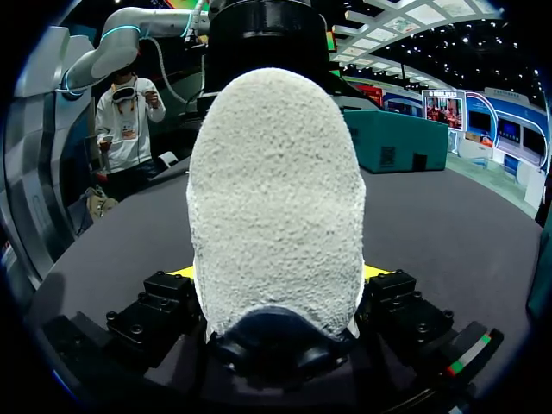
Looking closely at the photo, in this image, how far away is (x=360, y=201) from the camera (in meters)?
0.062

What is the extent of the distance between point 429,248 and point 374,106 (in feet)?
9.932

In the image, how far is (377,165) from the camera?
359 millimetres

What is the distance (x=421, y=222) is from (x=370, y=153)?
236 mm

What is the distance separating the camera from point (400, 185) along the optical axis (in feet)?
0.982

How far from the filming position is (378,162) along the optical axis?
356mm

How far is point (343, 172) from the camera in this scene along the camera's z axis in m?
0.061

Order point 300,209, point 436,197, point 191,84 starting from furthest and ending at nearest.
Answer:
point 191,84
point 436,197
point 300,209

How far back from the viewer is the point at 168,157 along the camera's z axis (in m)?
1.792

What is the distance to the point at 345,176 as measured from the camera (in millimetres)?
61

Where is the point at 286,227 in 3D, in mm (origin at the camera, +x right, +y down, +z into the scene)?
(2, 9, 56)

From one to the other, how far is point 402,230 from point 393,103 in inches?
248.28

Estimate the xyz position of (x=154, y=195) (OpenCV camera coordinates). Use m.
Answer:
(-0.287, -0.007, 0.349)

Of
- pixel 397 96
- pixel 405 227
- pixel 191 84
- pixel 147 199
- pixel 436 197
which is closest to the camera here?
pixel 405 227

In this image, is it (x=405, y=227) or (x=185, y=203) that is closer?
(x=405, y=227)

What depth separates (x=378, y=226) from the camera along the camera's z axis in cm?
18.9

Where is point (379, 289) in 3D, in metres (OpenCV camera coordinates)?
(0.042, 0.039, 0.062)

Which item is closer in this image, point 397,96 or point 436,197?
point 436,197

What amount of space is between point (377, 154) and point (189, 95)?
2.705 m

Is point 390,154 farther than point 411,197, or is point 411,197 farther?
point 390,154

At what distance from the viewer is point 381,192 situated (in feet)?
0.900

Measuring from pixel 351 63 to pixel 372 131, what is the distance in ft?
21.803

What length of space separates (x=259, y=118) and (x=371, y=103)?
3.087 meters
